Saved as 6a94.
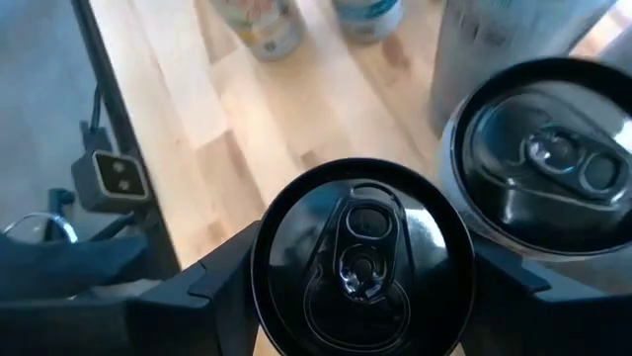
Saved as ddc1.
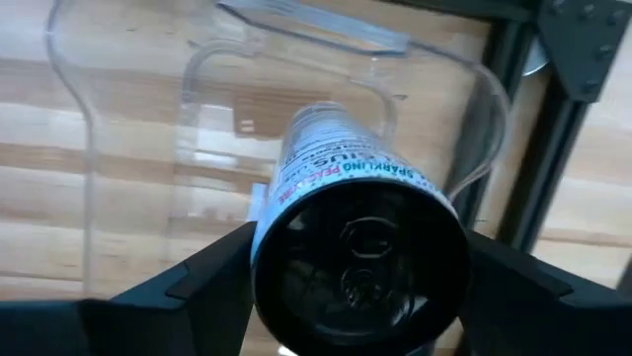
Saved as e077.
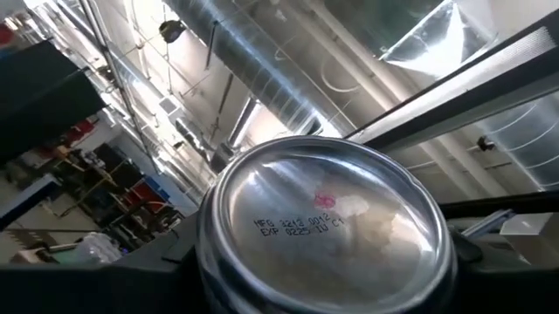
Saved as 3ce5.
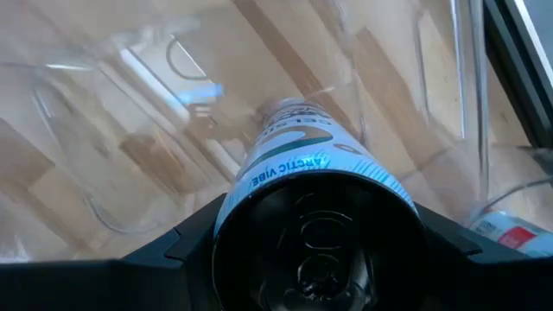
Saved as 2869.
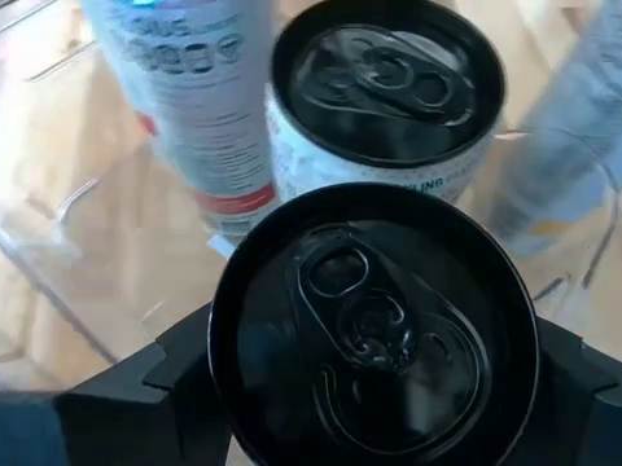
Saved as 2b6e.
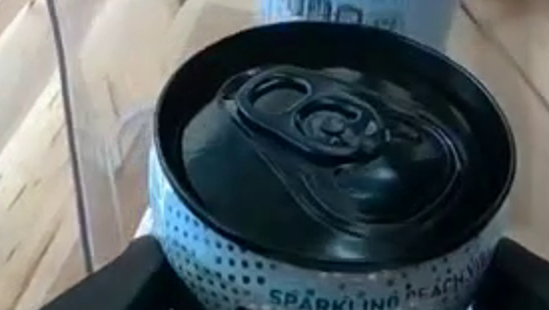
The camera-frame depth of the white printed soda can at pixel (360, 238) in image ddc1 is 8.3 cm.
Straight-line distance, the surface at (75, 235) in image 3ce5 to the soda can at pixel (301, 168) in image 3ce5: 23.9 cm.
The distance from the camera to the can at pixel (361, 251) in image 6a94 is 7.6 cm.
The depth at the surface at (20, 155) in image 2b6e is 31.3 cm.
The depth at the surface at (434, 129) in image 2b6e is 9.9 cm.
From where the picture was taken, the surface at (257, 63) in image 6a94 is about 29.6 cm away.
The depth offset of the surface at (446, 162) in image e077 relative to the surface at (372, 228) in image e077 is 194.9 cm.
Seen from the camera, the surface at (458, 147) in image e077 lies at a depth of 192.3 cm.
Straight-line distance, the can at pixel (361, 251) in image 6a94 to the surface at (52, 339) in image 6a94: 5.6 cm.
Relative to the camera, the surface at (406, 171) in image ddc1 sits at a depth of 8.2 cm.
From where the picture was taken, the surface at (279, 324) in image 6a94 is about 6.4 cm away.
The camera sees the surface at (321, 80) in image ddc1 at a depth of 21.4 cm.
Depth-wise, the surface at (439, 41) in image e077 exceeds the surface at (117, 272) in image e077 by 108.8 cm.
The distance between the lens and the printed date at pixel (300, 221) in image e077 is 8.0 cm.
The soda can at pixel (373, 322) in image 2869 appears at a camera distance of 6.9 cm.
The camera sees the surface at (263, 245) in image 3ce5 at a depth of 6.9 cm.
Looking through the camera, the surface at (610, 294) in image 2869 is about 23.1 cm away.
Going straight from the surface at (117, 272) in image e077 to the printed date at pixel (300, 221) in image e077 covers 4.6 cm.
